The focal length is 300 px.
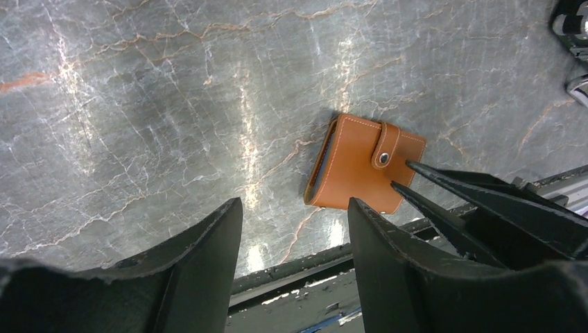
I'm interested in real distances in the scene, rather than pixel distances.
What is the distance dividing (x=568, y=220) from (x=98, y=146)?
10.91 inches

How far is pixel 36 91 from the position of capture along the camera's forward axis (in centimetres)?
15.1

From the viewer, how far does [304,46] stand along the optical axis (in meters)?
0.21

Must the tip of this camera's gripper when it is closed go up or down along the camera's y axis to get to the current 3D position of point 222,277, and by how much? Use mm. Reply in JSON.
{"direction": "down", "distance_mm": 20}

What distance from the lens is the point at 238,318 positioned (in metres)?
0.27

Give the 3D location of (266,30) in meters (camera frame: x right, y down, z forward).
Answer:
(-0.021, -0.089, 0.193)

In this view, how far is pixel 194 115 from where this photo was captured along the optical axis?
0.625 feet

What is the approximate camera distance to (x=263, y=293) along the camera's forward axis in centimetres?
27.6

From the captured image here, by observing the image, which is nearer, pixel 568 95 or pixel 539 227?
pixel 539 227

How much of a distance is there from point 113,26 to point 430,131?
0.27 meters

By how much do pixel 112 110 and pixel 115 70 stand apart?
0.074 ft

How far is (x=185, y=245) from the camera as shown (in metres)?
0.09

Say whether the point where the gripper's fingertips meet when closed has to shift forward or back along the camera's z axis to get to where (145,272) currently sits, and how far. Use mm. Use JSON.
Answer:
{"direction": "back", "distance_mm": 87}

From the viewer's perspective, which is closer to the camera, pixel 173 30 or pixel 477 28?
pixel 173 30

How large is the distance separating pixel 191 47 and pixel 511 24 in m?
0.31

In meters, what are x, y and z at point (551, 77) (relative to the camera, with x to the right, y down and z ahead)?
(0.309, -0.111, 0.364)

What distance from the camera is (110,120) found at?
0.17m

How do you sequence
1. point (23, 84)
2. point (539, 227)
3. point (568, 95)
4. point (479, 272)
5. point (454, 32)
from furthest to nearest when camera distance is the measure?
1. point (568, 95)
2. point (454, 32)
3. point (539, 227)
4. point (23, 84)
5. point (479, 272)

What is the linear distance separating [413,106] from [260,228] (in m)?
0.17

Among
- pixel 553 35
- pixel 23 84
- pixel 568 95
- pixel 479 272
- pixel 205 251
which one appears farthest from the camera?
pixel 568 95

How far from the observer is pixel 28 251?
0.571 feet

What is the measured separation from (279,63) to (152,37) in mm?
78

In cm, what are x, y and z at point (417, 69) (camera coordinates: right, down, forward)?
(10.3, -8.6, 26.2)

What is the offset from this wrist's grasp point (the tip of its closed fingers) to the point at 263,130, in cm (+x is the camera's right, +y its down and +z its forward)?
(-2.3, -4.5, 6.6)

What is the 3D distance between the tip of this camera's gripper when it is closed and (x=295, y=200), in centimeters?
10.1

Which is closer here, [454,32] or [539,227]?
[539,227]

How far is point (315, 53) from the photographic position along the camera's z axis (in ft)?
0.70
